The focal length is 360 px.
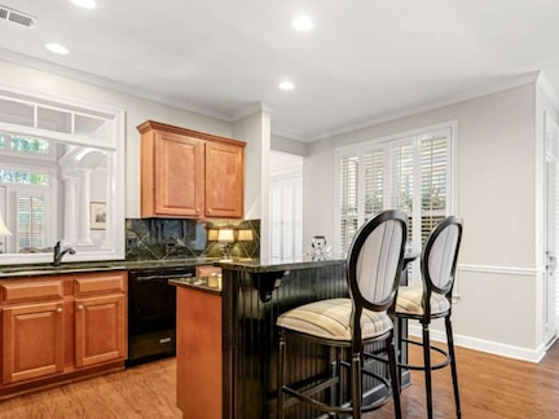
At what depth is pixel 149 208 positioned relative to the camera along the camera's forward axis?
4092mm

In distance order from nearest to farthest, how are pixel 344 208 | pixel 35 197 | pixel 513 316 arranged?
1. pixel 513 316
2. pixel 35 197
3. pixel 344 208

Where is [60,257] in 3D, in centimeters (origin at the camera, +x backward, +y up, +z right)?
(-356, -46, -197)

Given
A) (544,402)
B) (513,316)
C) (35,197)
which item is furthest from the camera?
(35,197)

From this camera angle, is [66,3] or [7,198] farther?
[7,198]

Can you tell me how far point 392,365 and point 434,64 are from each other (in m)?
2.77

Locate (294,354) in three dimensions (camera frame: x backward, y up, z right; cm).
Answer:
(-204, -85, 10)

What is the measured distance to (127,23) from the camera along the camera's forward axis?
2.97 meters

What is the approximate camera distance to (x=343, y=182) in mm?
5334

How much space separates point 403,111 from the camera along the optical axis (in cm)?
450

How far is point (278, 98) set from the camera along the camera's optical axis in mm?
4397

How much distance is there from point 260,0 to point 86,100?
2.25 meters

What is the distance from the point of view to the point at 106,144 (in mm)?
4051

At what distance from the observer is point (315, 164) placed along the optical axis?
5.85 metres

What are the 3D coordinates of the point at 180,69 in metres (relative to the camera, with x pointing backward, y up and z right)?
(-3.70, 1.32, -0.91)

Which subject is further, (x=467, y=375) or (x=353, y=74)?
(x=353, y=74)

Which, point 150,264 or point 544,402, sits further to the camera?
point 150,264

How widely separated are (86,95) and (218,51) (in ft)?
4.98

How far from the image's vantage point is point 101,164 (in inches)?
164

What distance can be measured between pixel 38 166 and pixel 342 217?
11.9 feet

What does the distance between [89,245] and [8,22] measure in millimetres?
2028

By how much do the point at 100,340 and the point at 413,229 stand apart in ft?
11.3

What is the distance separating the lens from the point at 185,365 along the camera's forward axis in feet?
7.19
